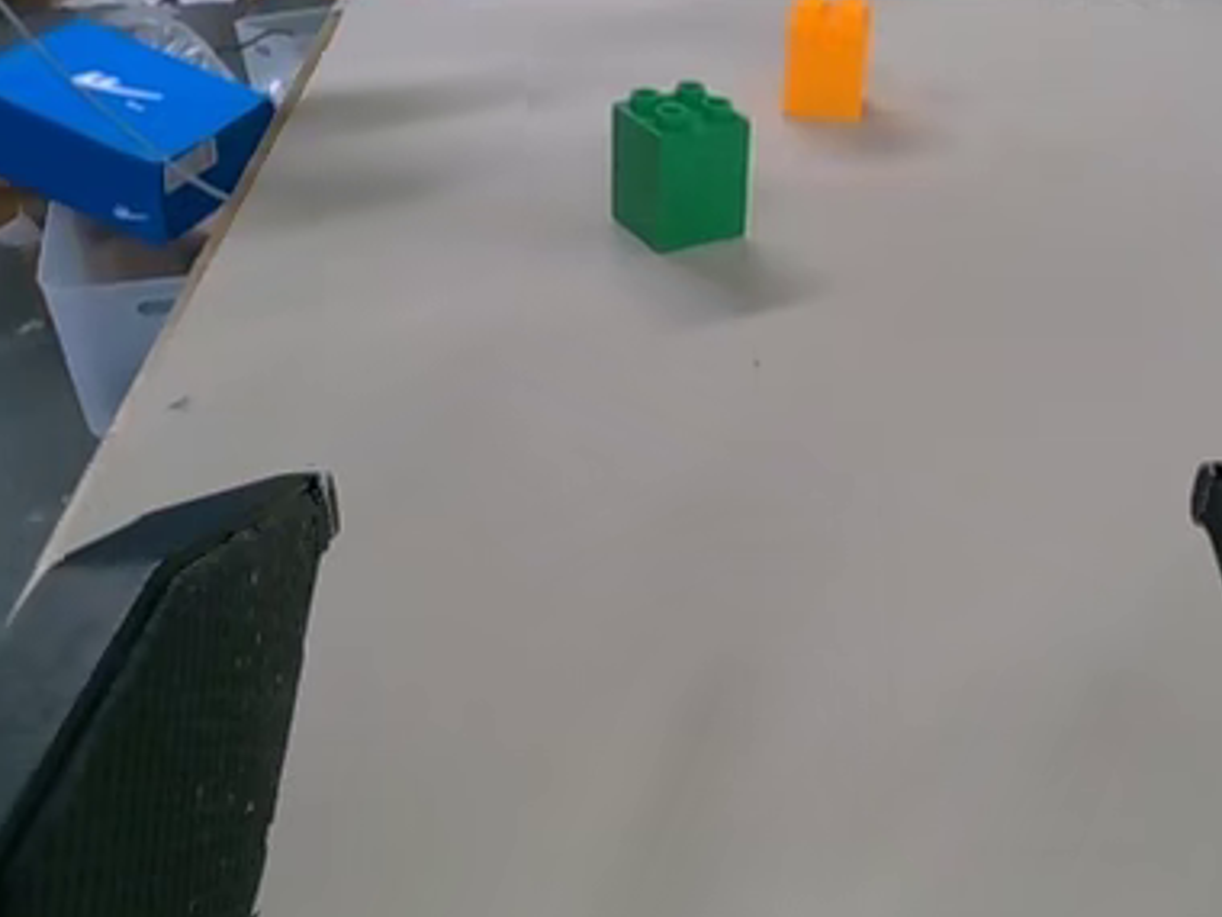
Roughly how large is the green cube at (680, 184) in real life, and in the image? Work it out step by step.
Real size ≈ 5.0 cm
Endpoints: (680, 85), (680, 249)
Apparent size = 249 - 85 = 164 px
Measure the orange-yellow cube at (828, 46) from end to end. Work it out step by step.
Real size ≈ 4.3 cm
Endpoints: (824, 116), (831, 1)
Apparent size = √((831 - 824)² + (116 - 1)²) = 115 px
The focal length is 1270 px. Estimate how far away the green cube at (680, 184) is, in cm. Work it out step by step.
Depth = focal length · real size / apparent size = 1270 · 5.0 / 164 = 38.7 cm
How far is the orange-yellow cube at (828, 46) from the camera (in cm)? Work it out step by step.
Depth = focal length · real size / apparent size = 1270 · 4.3 / 115 = 47.5 cm
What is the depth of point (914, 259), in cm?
40.2
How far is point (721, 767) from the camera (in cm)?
22.3
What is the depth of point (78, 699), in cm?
6.4
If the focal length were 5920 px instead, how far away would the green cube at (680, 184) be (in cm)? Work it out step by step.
Depth = focal length · real size / apparent size = 5920 · 5.0 / 164 = 180.5 cm
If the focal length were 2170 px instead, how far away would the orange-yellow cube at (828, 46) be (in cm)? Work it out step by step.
Depth = focal length · real size / apparent size = 2170 · 4.3 / 115 = 81.1 cm
